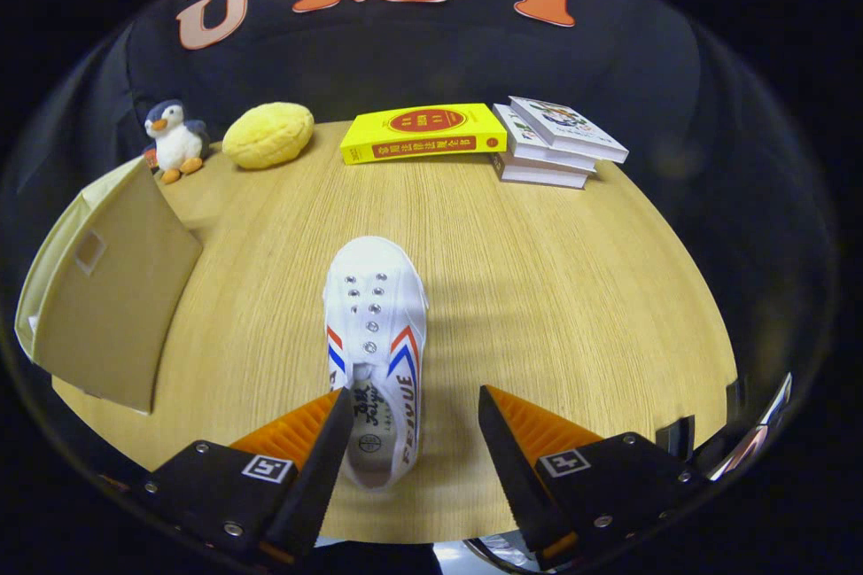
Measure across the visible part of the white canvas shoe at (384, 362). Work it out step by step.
Actual span ≈ 6.4 cm
Edges: (328, 365), (422, 361)
Span in the image = sqrt((422 - 328)^2 + (365 - 361)^2) = 94 px
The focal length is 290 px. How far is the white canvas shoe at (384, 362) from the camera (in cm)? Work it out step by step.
Distance from the camera = focal length * actual span / span in the image = 290 * 6.4 / 94 = 19.7 cm
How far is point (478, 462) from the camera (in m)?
0.183
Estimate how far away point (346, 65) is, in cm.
48.8
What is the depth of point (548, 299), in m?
0.280
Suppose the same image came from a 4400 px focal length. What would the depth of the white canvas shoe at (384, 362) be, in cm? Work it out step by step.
Distance from the camera = focal length * actual span / span in the image = 4400 * 6.4 / 94 = 299.6 cm
